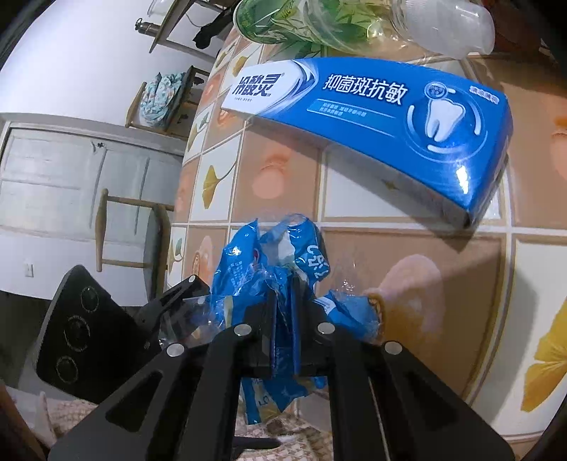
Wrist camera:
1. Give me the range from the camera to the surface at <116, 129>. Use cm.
113 cm
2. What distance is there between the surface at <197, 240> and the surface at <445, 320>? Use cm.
24 cm
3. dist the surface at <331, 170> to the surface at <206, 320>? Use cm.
11 cm
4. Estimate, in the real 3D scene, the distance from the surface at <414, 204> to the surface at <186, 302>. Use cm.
15 cm
